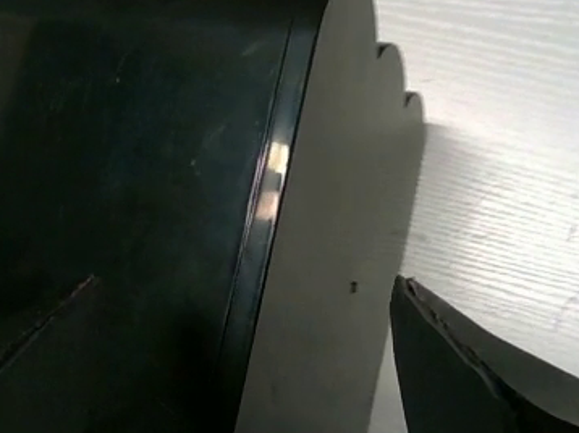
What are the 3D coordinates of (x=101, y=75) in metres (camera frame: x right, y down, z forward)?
(-0.059, -0.044, 0.196)

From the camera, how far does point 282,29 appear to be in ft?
0.581

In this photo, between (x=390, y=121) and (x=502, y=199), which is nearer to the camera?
(x=390, y=121)

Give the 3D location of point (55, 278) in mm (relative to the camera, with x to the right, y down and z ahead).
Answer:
(-71, 19, 190)

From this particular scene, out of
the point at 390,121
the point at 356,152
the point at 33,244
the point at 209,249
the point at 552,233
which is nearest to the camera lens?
the point at 209,249

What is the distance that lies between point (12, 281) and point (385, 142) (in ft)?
0.495

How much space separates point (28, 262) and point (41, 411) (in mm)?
99

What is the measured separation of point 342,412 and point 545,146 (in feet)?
0.553

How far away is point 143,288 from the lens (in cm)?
17.9

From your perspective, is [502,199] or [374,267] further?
[502,199]

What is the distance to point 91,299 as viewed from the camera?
5.31 inches

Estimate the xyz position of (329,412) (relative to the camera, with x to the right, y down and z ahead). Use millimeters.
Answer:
(16, 78, 250)

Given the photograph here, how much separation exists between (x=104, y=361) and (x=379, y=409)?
18.9 cm

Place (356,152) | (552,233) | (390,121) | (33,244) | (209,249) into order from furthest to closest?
1. (552,233)
2. (390,121)
3. (356,152)
4. (33,244)
5. (209,249)

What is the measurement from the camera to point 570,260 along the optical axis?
1.018ft

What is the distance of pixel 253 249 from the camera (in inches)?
6.67

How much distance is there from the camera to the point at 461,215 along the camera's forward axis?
1.087ft

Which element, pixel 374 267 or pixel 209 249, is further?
pixel 374 267

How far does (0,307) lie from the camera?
0.196 m

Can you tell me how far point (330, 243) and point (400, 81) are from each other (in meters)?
0.093

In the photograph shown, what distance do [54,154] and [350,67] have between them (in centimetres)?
9.8

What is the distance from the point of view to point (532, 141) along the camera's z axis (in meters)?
0.325

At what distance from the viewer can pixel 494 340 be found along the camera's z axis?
10.6cm
